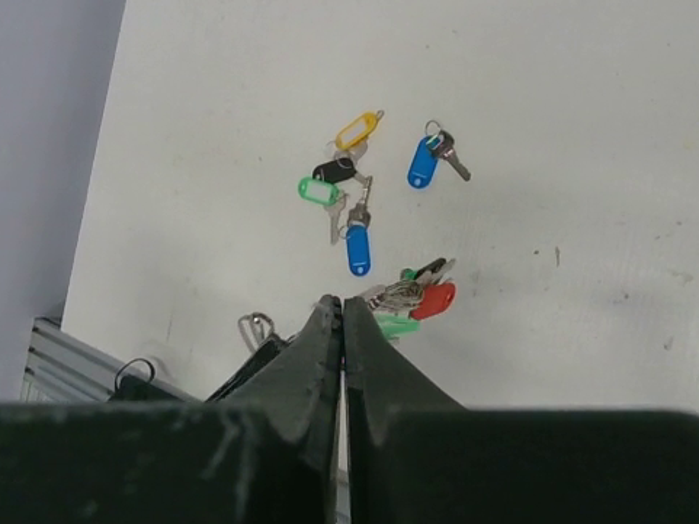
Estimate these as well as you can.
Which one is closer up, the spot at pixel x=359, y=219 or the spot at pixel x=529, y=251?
the spot at pixel x=529, y=251
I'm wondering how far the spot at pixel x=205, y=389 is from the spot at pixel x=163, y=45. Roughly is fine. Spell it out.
seventeen inches
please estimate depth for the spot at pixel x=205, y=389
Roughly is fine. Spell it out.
twenty-five inches
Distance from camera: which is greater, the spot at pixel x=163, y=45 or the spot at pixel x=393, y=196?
the spot at pixel x=163, y=45
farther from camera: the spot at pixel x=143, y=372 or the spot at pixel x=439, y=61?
the spot at pixel x=143, y=372
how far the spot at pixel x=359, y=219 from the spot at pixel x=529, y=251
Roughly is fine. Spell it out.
six inches
